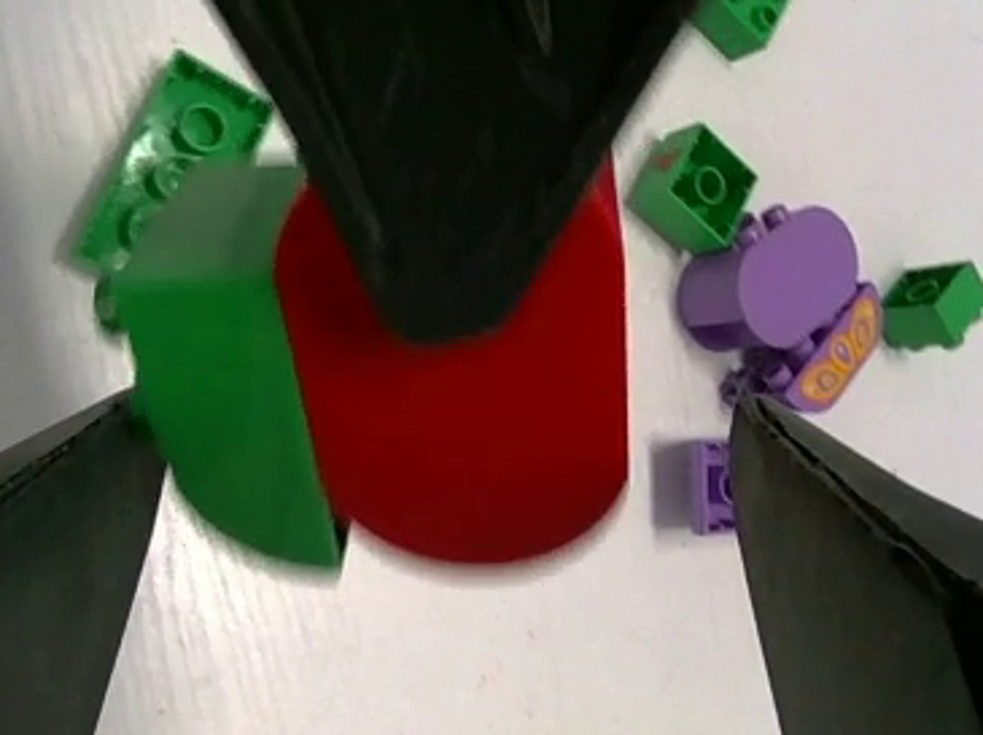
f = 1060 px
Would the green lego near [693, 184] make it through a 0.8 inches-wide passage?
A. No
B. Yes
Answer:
A
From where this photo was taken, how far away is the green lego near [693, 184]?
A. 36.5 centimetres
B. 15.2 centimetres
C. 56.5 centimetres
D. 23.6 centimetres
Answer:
A
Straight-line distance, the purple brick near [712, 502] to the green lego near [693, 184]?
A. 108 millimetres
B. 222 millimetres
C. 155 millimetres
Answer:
A
